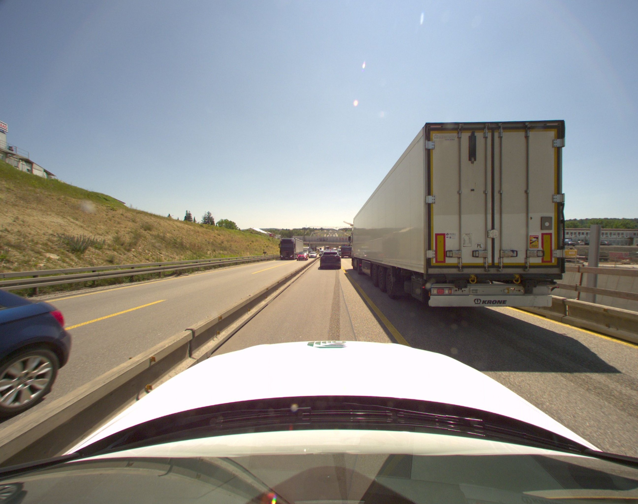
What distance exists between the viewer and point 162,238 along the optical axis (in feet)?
80.0

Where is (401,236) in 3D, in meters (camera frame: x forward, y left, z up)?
(6.12, -1.99, 0.35)

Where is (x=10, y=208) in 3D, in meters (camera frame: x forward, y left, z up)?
(14.18, 18.59, 2.48)

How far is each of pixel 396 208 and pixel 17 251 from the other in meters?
17.7

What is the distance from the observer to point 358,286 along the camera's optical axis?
402 inches

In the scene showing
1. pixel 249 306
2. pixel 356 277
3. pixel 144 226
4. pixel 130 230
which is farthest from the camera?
pixel 144 226

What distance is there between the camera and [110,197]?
4298cm

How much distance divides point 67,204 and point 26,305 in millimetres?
23951

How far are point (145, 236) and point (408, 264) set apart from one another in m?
25.2

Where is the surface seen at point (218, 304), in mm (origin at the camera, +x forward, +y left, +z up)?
(6924, 3040, -1550)

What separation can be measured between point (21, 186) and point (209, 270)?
1377cm

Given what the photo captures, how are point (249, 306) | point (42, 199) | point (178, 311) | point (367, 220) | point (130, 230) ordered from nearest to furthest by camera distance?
point (249, 306) → point (178, 311) → point (367, 220) → point (42, 199) → point (130, 230)

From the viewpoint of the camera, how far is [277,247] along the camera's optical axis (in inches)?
3036

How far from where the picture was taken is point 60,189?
2019cm

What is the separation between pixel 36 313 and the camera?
2445mm

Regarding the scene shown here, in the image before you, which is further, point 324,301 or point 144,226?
point 144,226

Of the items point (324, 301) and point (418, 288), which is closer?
point (418, 288)

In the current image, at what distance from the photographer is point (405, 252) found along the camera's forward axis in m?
5.85

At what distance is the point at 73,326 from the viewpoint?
8.91 feet

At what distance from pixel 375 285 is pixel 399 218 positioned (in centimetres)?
419

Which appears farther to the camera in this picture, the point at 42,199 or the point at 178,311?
the point at 42,199

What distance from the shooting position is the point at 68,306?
2.75 metres

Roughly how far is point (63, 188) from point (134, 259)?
34.7 feet
